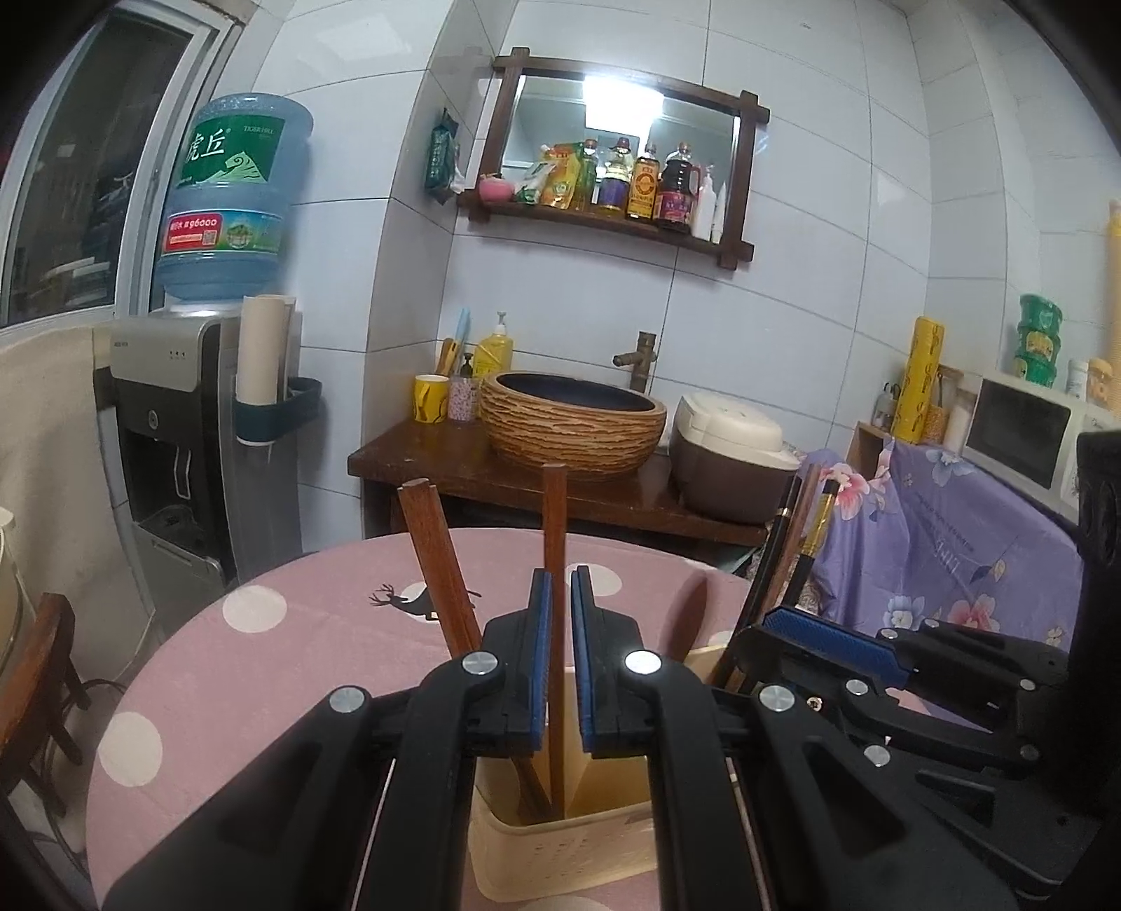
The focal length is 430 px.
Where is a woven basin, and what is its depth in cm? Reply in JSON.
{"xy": [597, 428], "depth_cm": 72.7}
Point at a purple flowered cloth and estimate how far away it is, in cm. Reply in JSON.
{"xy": [901, 561], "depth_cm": 75.4}
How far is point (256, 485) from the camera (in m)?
0.657
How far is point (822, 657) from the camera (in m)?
0.102
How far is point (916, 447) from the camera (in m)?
0.846
